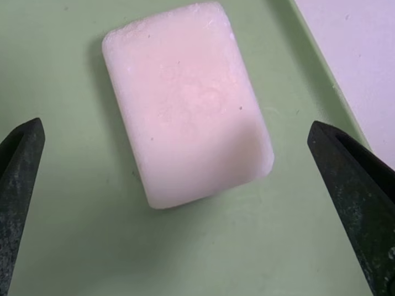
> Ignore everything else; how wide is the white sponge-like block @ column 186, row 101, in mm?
58 millimetres
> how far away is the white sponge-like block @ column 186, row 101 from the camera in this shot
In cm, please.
15.3 centimetres
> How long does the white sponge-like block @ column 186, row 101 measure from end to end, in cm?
8.2 centimetres
